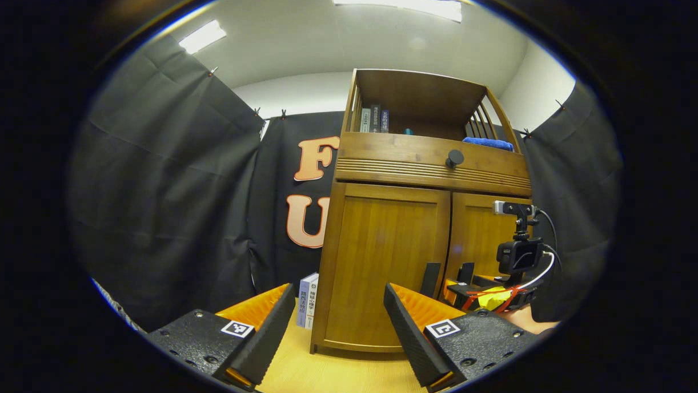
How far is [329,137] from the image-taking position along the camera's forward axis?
957mm

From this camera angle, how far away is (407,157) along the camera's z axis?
14.42 inches

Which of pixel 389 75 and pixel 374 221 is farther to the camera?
pixel 389 75

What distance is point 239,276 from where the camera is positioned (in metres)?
0.750

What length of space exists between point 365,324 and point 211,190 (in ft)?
2.758

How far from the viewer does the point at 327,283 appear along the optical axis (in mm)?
357

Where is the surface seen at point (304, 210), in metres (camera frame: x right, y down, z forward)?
(-0.228, 0.081, 0.921)

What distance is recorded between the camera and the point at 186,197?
0.522m

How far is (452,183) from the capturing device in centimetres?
34.0

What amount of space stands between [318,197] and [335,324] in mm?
691

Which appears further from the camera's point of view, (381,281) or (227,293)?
(227,293)

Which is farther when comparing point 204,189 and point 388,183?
point 204,189

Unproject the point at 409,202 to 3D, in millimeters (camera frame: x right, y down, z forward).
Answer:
(121, 14, 353)

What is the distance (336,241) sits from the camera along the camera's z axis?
1.196 feet

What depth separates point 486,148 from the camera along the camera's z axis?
0.338 metres

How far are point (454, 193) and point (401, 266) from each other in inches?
8.16

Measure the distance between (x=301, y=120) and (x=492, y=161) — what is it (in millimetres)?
1067

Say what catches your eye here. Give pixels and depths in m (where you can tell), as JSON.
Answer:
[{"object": "book", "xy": [304, 298]}, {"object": "blue cloth", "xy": [488, 143], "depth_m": 0.354}, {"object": "door handles", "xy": [430, 278], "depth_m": 0.313}, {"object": "round knob", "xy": [454, 157], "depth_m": 0.321}, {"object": "wooden shoe cabinet", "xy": [377, 308], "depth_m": 0.336}]
